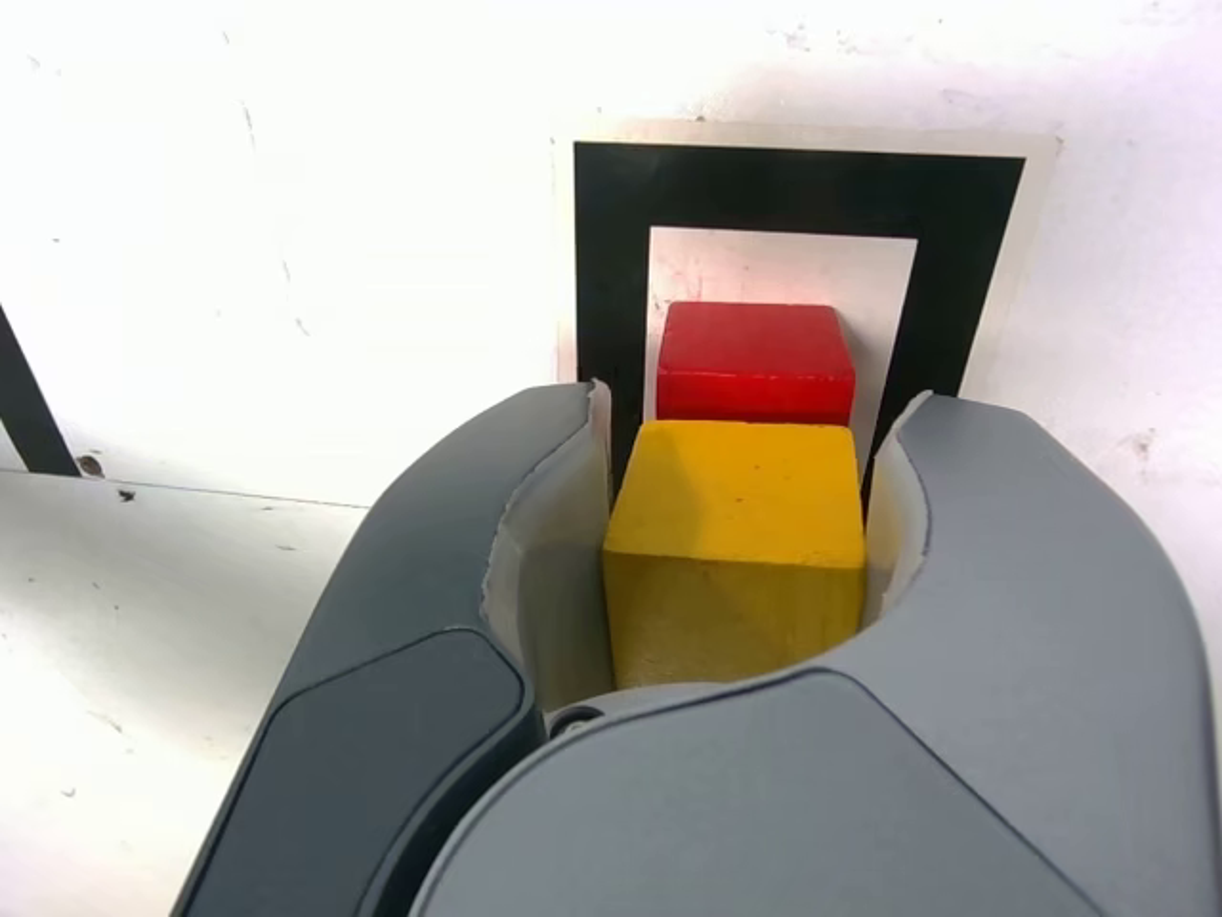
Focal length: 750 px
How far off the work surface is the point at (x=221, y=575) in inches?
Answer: 0.0 in.
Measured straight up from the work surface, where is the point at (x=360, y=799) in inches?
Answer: 5.7 in.
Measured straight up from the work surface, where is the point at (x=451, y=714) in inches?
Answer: 5.4 in.
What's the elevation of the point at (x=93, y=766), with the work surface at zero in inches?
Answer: 0.0 in.
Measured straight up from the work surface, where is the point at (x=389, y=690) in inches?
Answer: 5.3 in.
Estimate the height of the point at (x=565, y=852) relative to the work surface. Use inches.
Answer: 5.9 in.
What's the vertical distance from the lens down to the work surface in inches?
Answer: 7.0 in.
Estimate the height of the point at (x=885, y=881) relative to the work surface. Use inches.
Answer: 5.9 in.
